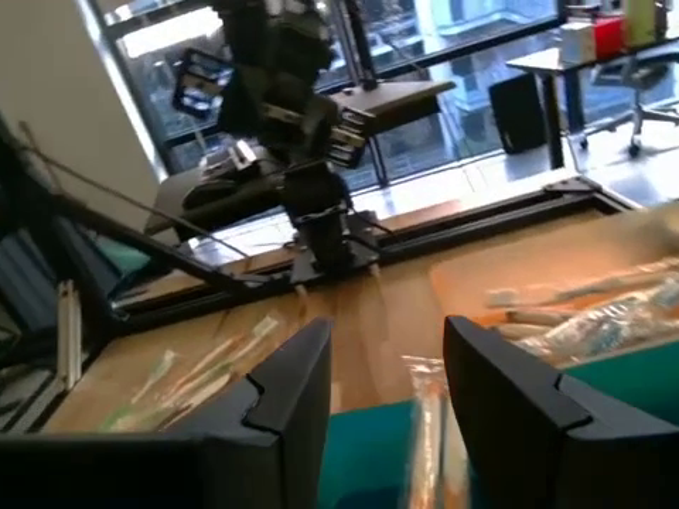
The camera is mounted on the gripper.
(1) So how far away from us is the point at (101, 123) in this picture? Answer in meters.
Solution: Around 3.29 m.
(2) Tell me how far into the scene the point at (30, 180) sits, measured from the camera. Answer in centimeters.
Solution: Approximately 59 cm.
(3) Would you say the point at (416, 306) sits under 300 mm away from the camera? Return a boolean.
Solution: False
